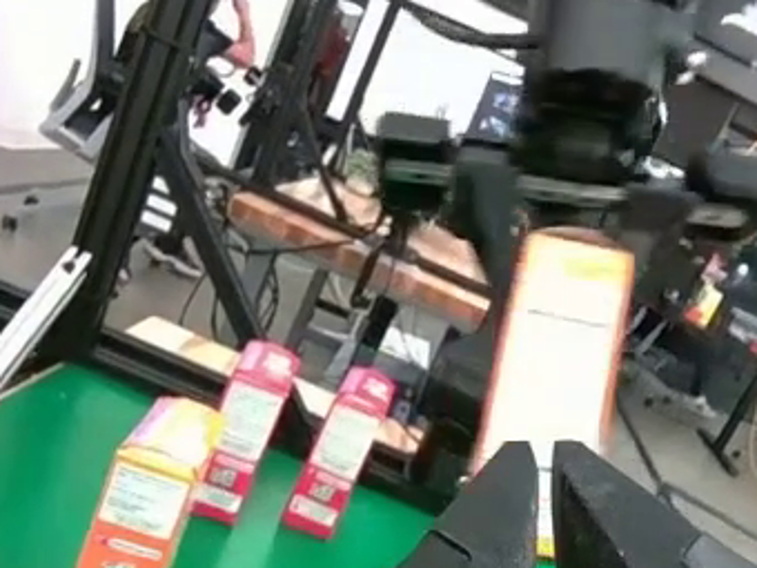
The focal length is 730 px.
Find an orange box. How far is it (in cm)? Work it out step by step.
Pixel: (159, 468)
Endpoints: (99, 504), (181, 533)
Apparent size = √((181 - 99)² + (533 - 504)²) = 87 px
Real size ≈ 4.3 cm
Depth = focal length × real size / apparent size = 730 × 4.3 / 87 = 36.1 cm
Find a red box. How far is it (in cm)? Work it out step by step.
Pixel: (361, 406)
Endpoints: (305, 530), (375, 371)
Apparent size = √((375 - 305)² + (530 - 371)²) = 174 px
Real size ≈ 13.7 cm
Depth = focal length × real size / apparent size = 730 × 13.7 / 174 = 57.5 cm
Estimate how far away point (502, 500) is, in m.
0.08
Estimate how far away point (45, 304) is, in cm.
59.6
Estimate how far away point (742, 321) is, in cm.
445.4
